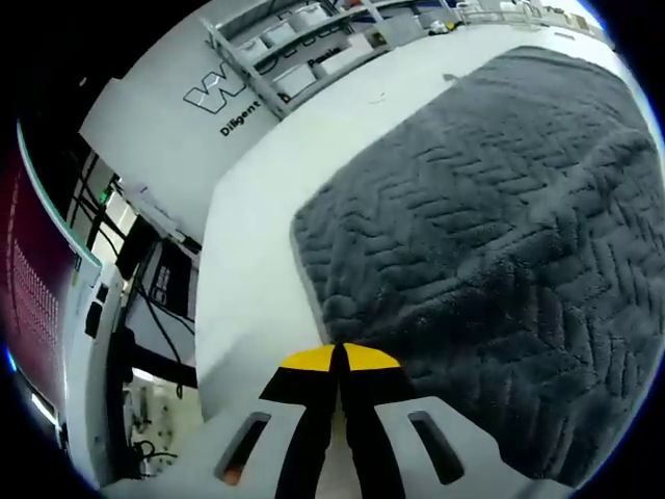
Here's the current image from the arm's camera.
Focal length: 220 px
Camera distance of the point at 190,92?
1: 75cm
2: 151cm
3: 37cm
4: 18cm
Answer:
2
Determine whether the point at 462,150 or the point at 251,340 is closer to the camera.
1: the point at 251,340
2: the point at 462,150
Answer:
2
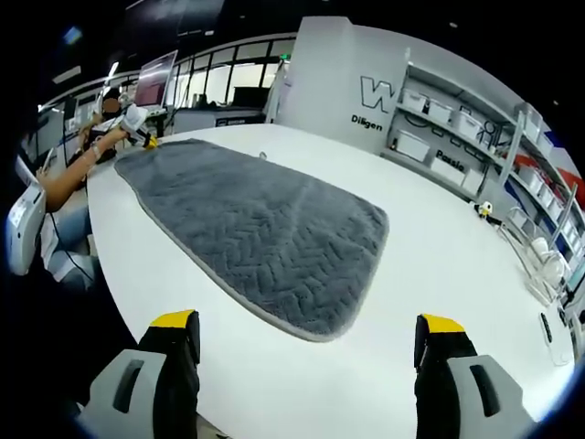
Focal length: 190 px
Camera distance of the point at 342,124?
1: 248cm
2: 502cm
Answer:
1
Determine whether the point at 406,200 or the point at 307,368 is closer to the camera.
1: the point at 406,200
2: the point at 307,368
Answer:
2
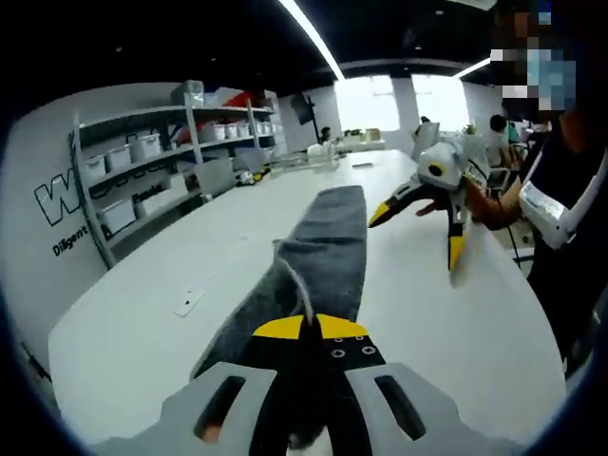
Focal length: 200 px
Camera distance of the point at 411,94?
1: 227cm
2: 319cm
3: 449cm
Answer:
3
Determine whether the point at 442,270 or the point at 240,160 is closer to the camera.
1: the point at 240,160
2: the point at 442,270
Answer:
2
